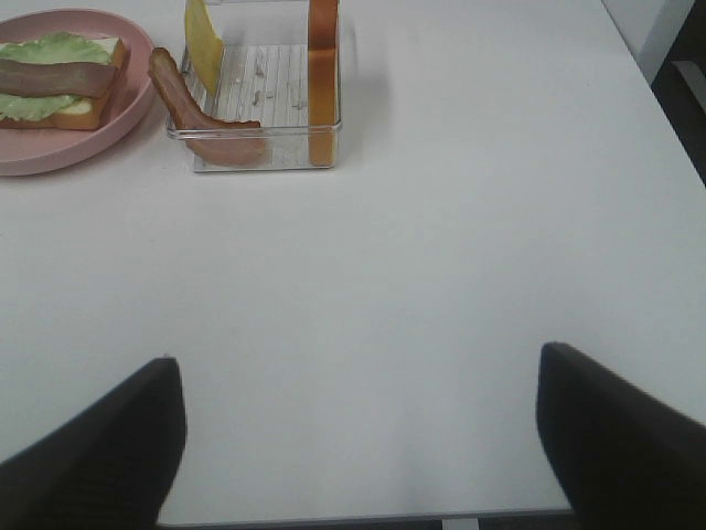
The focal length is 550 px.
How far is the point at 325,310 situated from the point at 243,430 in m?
0.09

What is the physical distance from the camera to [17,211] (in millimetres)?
435

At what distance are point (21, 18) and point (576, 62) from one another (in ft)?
1.76

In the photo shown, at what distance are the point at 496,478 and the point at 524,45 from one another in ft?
1.36

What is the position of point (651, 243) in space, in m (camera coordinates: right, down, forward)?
(0.221, -0.002, 0.412)

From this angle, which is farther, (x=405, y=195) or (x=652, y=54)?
(x=652, y=54)

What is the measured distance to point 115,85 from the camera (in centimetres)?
51.4

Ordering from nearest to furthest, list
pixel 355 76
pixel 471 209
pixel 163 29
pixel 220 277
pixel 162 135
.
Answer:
pixel 220 277
pixel 471 209
pixel 162 135
pixel 355 76
pixel 163 29

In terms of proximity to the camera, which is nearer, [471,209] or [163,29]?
[471,209]

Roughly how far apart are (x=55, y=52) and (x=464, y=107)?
0.38 m

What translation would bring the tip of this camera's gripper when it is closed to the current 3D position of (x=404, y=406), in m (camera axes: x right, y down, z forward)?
(0.031, 0.068, 0.221)

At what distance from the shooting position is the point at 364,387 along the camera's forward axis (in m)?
0.35

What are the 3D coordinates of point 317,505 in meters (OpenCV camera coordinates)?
(-0.020, 0.145, 0.310)

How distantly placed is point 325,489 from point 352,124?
302 millimetres

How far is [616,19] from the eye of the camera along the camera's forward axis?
57.7 centimetres

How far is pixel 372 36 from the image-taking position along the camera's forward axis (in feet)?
1.84

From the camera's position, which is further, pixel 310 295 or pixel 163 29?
pixel 163 29

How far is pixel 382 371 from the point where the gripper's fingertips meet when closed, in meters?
0.24

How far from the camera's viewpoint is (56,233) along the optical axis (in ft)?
1.38

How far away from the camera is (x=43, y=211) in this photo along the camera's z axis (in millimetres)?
435

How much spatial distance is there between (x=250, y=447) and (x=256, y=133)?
0.23 metres

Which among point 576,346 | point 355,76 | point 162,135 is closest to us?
point 576,346

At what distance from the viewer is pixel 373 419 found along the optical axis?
33.8 cm

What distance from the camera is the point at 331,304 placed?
38.4 centimetres

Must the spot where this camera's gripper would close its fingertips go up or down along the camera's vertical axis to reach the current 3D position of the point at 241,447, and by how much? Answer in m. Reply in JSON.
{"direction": "down", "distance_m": 0.088}

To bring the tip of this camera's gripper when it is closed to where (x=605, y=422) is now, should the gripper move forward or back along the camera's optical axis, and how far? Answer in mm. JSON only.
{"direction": "back", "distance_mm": 27}

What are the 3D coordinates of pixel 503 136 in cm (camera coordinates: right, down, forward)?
(13.0, -9.4, 47.9)
